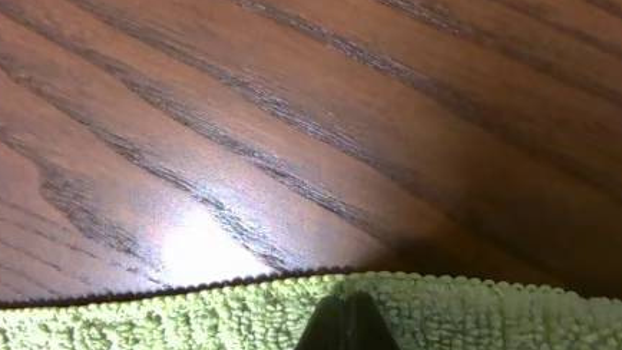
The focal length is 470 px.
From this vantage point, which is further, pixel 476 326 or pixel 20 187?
pixel 20 187

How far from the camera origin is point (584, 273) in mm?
86

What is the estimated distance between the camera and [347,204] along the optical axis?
96 mm

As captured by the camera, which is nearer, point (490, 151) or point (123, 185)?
point (490, 151)

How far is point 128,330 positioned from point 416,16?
3.71 inches

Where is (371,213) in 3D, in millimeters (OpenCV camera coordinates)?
(13, 8, 94)

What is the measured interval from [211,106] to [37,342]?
0.242ft

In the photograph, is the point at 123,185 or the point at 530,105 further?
the point at 123,185

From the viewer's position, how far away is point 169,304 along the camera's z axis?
0.11 metres

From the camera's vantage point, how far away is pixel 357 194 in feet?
0.31

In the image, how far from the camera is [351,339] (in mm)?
76

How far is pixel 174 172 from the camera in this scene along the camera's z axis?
0.10m

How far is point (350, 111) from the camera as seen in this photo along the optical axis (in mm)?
92

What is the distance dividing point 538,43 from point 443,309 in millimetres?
54

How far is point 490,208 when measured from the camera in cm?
8.8

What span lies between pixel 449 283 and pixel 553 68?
4.6cm

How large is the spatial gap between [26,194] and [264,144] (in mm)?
61

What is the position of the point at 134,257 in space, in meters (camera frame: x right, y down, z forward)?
(-0.040, 0.019, 0.110)

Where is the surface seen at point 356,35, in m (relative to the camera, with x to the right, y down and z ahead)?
(0.009, -0.027, 0.089)

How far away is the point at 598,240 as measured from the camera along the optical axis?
8.4 cm

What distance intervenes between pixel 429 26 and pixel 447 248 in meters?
0.04
